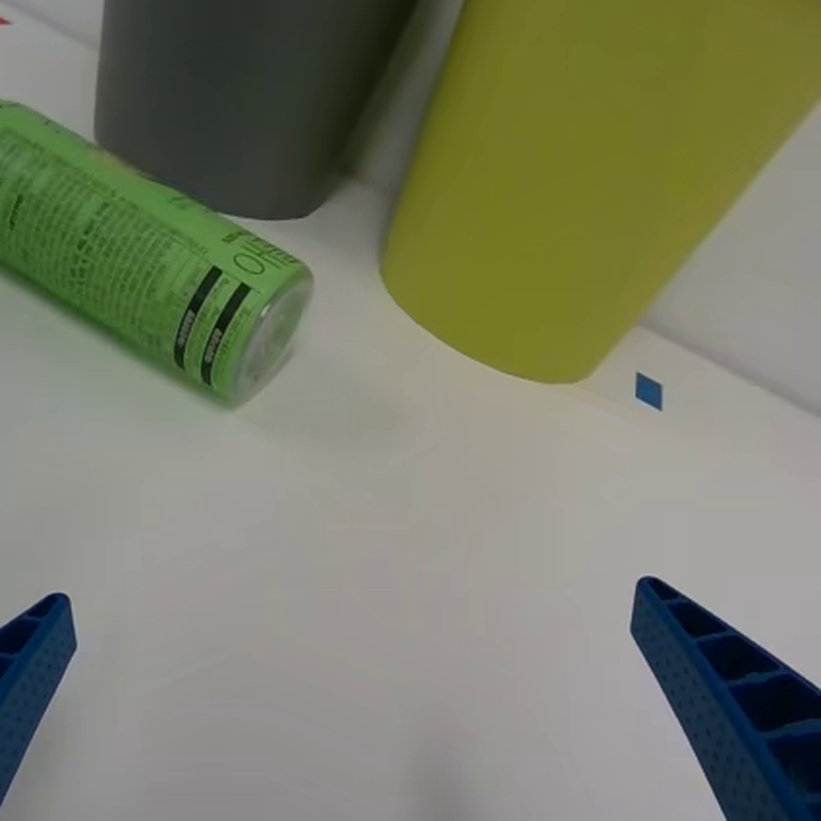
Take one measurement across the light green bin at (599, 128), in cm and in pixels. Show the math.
Physical size ≈ 16.7 cm
Edges: (437, 84), (745, 186)
Size in pixels = √((745 − 437)² + (186 − 84)²) = 324 px
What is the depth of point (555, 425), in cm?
40.7
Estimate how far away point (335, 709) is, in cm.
22.6
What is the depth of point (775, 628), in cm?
33.8
